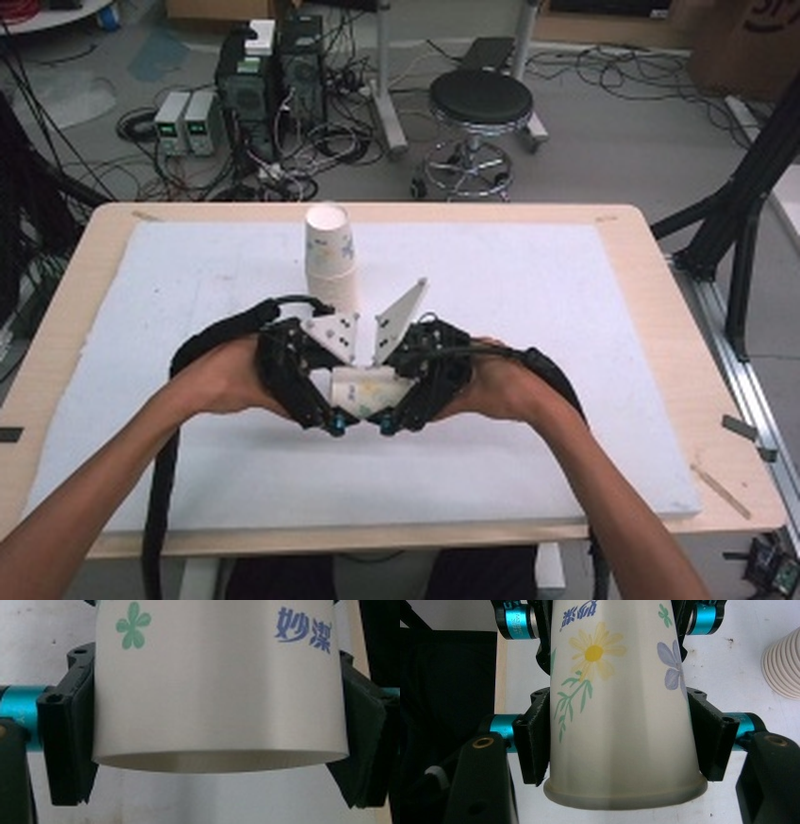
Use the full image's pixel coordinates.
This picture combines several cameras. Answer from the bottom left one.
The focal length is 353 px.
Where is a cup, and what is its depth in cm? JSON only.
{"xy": [218, 631], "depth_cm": 5.7}
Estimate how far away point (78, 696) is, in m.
0.066
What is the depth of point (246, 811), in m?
0.189
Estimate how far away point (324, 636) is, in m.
0.063
